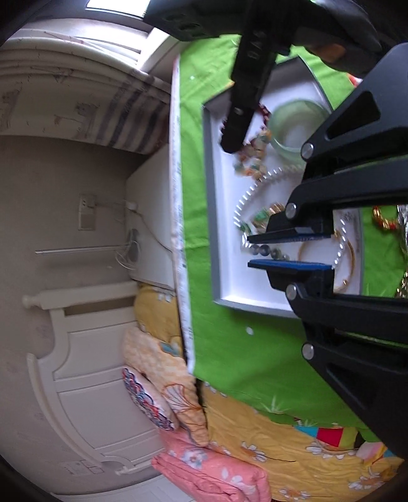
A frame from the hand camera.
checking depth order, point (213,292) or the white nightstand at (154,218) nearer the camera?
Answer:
Point (213,292) sits closer.
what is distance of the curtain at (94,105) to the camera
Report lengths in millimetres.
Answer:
About 469 millimetres.
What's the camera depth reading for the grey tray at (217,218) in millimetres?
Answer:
246 millimetres from the camera.
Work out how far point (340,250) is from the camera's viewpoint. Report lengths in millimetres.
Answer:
I'd estimate 148 millimetres.
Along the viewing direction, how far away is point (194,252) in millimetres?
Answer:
I'd say 307 millimetres.
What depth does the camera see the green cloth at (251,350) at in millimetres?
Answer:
I'd say 232 millimetres.
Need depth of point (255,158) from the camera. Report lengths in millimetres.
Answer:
About 210 millimetres.
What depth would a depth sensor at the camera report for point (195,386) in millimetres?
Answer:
563 millimetres, roughly.
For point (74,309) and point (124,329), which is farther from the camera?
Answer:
Point (124,329) is more distant.
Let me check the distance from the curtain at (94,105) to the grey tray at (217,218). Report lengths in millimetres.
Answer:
Just about 689 millimetres.
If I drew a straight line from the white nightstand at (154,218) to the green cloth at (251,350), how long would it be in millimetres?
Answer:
Around 580 millimetres.
